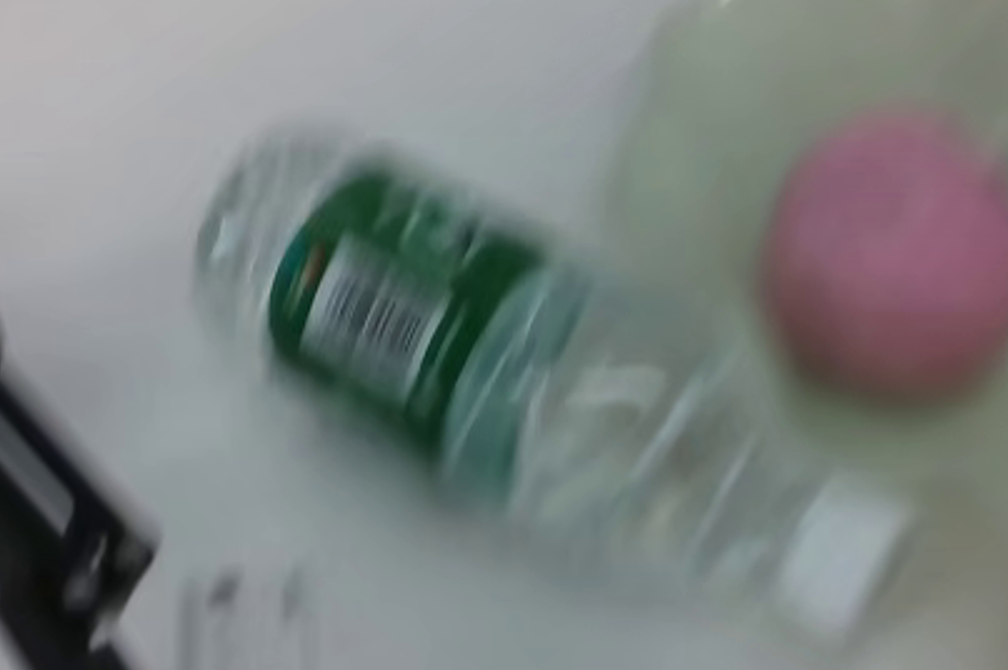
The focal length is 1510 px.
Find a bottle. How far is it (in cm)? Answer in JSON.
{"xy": [561, 391], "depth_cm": 32.8}
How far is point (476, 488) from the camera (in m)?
0.34
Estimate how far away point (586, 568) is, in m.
0.36
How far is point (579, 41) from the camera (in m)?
0.48
